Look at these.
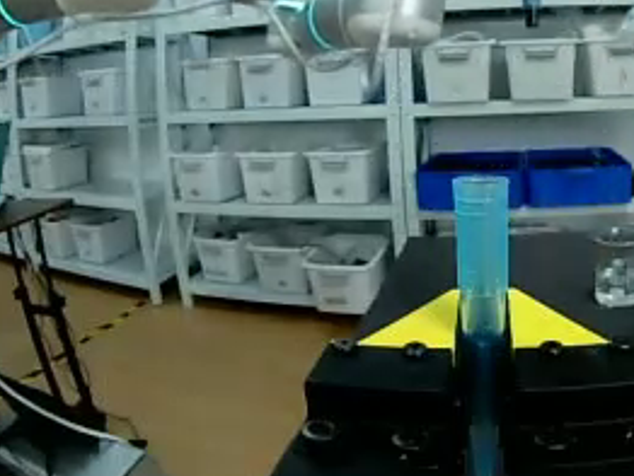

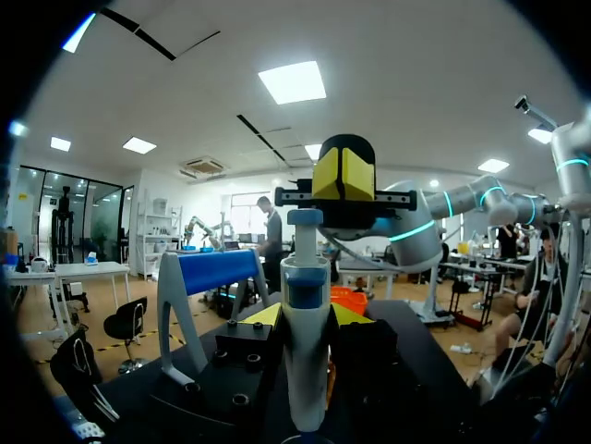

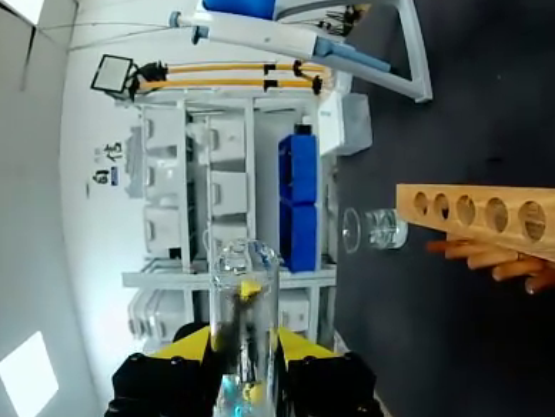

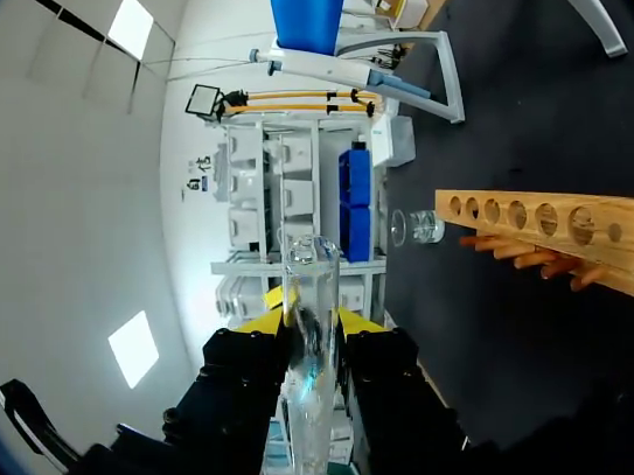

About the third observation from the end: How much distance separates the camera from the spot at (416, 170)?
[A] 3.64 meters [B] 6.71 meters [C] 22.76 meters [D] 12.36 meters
A
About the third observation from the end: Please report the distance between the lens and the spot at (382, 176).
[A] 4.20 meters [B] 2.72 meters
A
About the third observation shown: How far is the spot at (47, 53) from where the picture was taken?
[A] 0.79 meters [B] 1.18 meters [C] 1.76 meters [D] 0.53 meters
C
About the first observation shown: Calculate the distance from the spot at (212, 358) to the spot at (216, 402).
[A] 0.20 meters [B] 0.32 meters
B
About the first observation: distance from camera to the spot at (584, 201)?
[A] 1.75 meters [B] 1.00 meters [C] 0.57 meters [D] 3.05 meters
A
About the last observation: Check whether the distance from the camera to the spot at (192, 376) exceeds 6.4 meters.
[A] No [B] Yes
A
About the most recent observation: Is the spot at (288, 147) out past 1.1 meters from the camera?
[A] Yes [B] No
A
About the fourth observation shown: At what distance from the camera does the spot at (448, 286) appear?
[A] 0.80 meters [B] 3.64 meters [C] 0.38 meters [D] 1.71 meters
C
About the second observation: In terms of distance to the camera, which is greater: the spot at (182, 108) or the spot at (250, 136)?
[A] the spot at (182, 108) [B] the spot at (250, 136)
B
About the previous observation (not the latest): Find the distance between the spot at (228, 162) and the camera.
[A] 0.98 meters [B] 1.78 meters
B
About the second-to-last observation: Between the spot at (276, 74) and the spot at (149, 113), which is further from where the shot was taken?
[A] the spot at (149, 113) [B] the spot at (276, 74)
B
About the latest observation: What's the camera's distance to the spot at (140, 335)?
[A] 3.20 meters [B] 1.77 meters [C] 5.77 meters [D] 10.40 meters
B
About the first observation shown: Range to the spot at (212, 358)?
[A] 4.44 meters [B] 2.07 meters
B
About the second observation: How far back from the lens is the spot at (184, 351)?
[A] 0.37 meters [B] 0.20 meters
A
